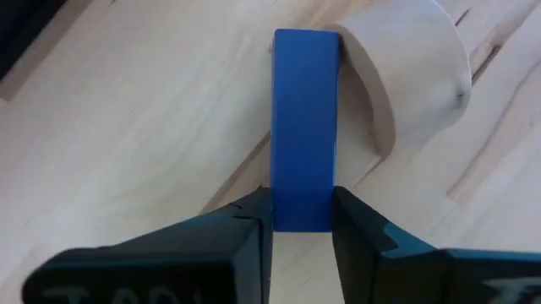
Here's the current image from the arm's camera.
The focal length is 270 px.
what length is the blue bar 71mm.
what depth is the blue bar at 97mm.
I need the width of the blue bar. 22mm.
